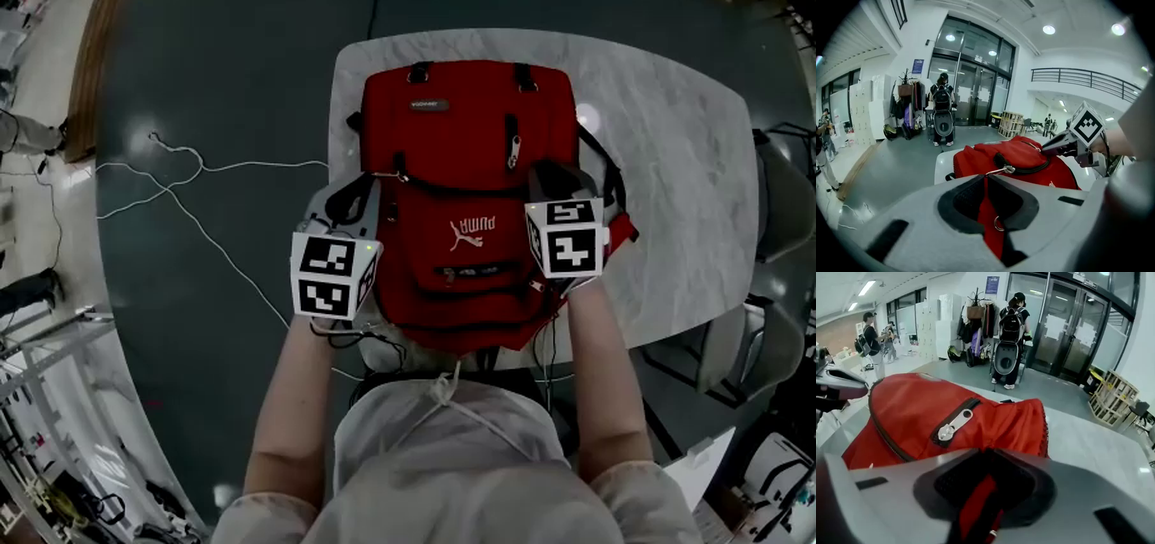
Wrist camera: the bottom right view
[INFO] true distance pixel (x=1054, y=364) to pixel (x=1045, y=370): 0.30 m
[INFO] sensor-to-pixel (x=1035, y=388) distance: 1.96 m
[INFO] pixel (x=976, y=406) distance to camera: 0.14 m
